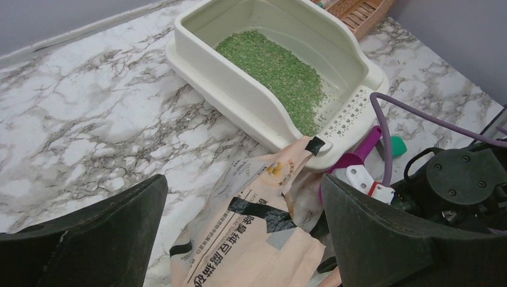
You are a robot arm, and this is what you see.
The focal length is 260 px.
How far apart sideways are the gripper tips and the scoop seen at column 353, row 158, and in what direction?
[1] right: 18.7 centimeters
[2] left: 18.7 centimeters
Answer: [1] right: 18.7 centimeters
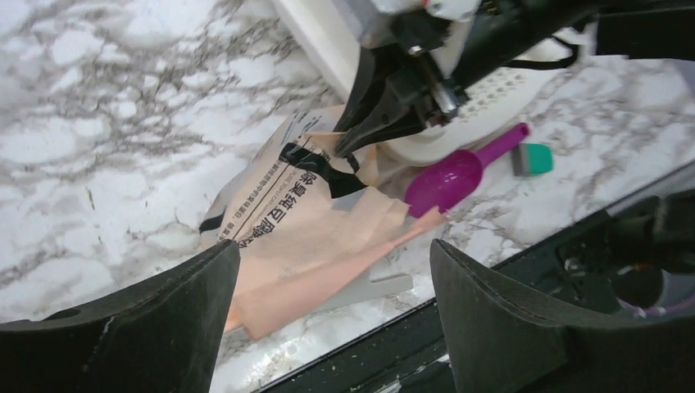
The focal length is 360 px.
How far apart sideways are the gripper tips and the paper bag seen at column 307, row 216, and in what direction?
[1] right: 2.5 centimeters
[2] left: 2.5 centimeters
Answer: [2] left: 2.5 centimeters
